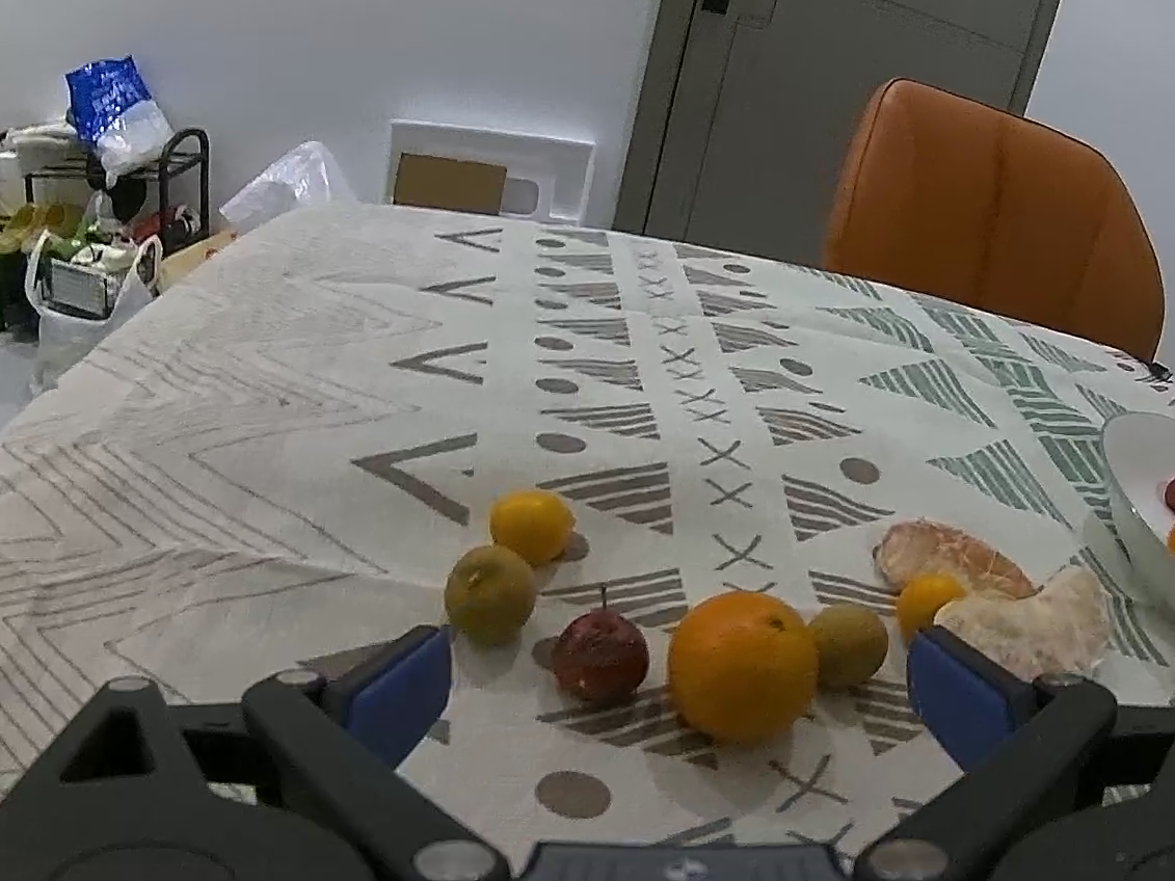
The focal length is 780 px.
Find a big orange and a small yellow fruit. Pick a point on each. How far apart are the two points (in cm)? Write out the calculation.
Big orange: at (744, 656), depth ≈ 18.9 cm
Small yellow fruit: at (531, 525), depth ≈ 23.7 cm
Difference in the image plane ≈ 6.9 cm
Depth difference = 23.7 - 18.9 = 4.8 cm
Straight-line distance = √(difference in the image plane² + depth difference²) = √(6.9² + 4.8²) = 8.4 cm
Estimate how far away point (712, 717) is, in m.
0.189
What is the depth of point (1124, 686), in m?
0.247
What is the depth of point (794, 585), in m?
0.264
